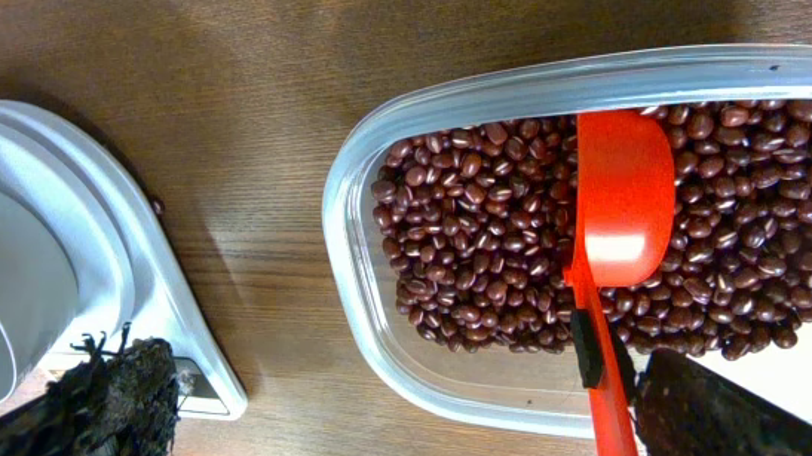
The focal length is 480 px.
you need to point at the orange-red scoop @ <624, 156> - up or down in your camera picture?
Options: down | up
Answer: up
Say the depth of the white bowl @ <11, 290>.
Options: 17.3 inches | 74.2 inches | 8.4 inches | 35.9 inches
Answer: 8.4 inches
Current distance from fingertips to the white scale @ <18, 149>?
Options: 13.6 inches | 9.3 inches
Answer: 9.3 inches
What is the lateral distance, with direction, from the gripper tips to the white bowl?
Options: right 7.1 inches | left 7.1 inches
Answer: left 7.1 inches
In this wrist-cam shot, is the orange-red scoop @ <624, 156> on the left or the right side of the fingers?
Options: left | right
Answer: right
